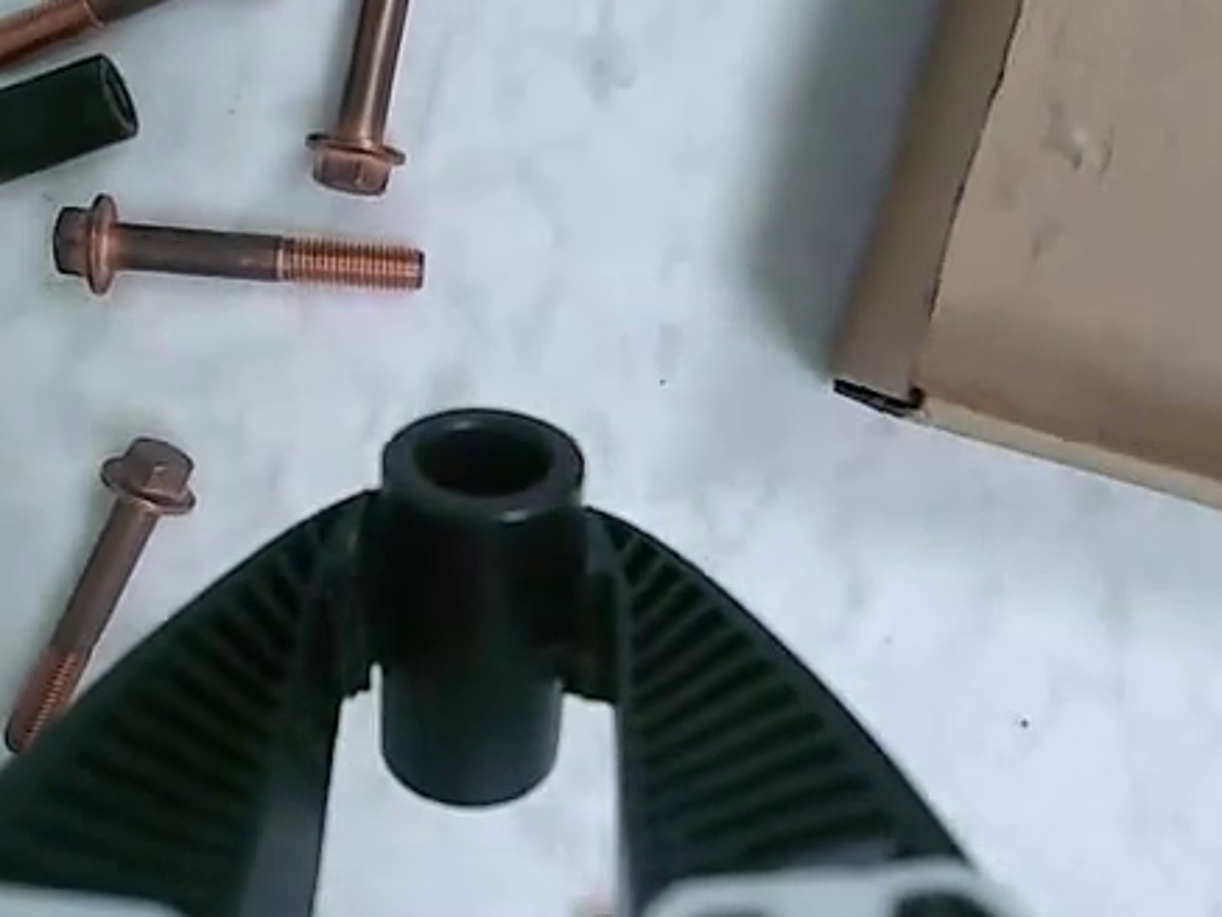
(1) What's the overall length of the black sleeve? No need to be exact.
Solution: approximately 4 cm
